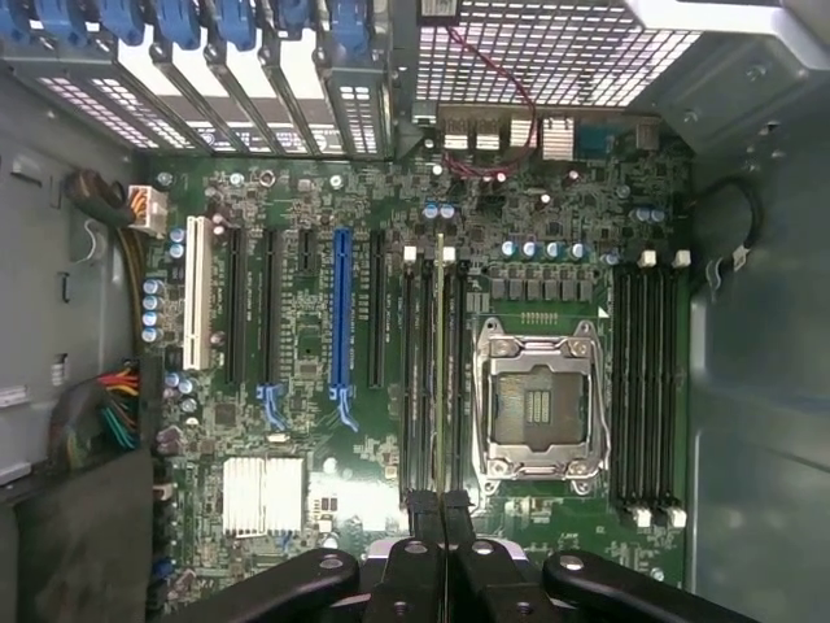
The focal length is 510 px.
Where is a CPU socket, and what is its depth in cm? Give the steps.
Pixel: (540, 428)
Edge pixels: (534, 336), (543, 479)
Span in the image = √((543 − 534)² + (479 − 336)²) = 143 px
Real span ≈ 8.3 cm
Depth = focal length × real span / span in the image = 510 × 8.3 / 143 = 29.6 cm
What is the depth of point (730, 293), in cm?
27.2
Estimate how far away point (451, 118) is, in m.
0.279
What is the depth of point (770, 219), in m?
0.240
